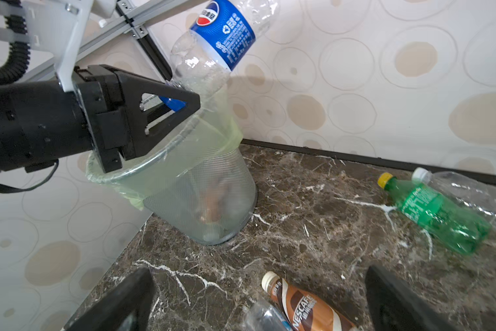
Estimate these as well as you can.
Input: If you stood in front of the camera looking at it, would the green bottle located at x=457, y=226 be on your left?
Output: Yes.
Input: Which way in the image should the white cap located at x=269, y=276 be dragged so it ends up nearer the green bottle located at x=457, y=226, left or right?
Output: Right.
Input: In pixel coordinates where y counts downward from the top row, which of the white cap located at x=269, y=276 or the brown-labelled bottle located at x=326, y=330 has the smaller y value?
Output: The white cap.
